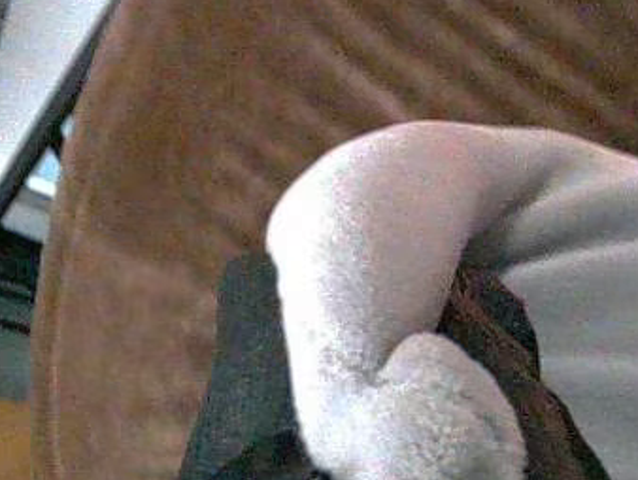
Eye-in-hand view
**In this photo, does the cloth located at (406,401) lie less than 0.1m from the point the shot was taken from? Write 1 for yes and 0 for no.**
1

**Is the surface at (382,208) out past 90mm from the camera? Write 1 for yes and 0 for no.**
0

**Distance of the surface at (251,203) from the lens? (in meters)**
0.524m

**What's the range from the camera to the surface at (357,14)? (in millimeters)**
453mm

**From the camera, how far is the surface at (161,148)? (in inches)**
20.8in

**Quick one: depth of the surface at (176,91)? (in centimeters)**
51.4cm

